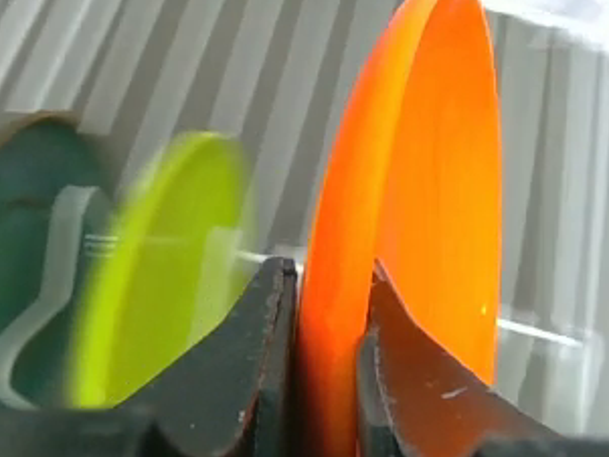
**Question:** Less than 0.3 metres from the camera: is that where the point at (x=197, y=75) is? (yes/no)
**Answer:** No

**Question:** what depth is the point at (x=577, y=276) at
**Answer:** Approximately 0.421 metres

